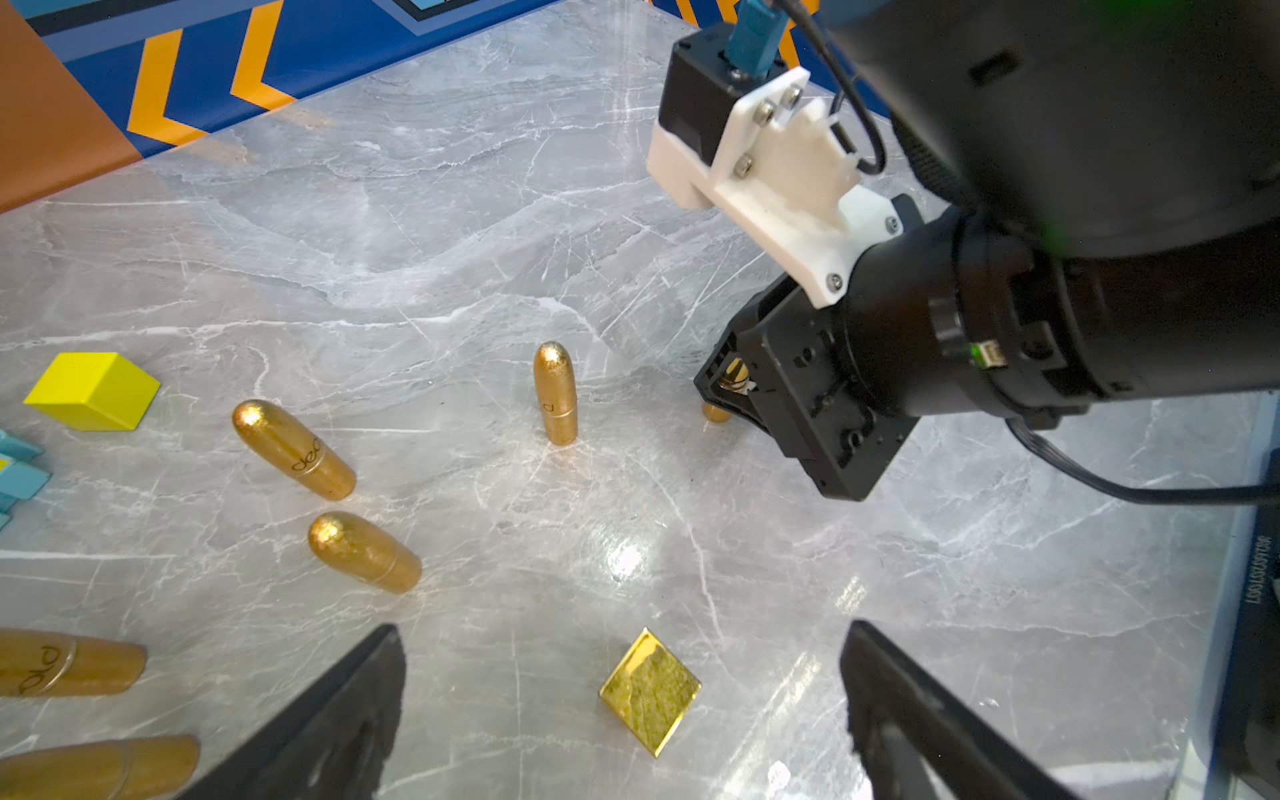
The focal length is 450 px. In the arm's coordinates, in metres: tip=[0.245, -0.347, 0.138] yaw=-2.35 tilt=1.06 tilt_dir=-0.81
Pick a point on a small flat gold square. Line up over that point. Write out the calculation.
Small flat gold square: at (651, 691)
Going straight down, the gripper lands at: (616, 664)
Error right in the picture ~ 0.011 m
Error up in the picture ~ -0.006 m
Picture right, in the arm's axes = (cos(yaw), sin(yaw)) = (cos(-2.35), sin(-2.35)) = (-0.703, -0.711)
Picture up, in the arm's axes = (-sin(yaw), cos(yaw)) = (0.711, -0.703)
Move = error right * picture right + error up * picture up = 0.011 * (-0.703, -0.711) + (-0.006) * (0.711, -0.703) = (-0.012, -0.004) m
Target = tip + move = (0.245, -0.347) + (-0.012, -0.004) = (0.233, -0.351) m
Length of the move = sqrt((-0.012)**2 + (-0.004)**2) = 0.013 m
Lined up before the move (within 0.02 m)? 0.013 < 0.02, so yes
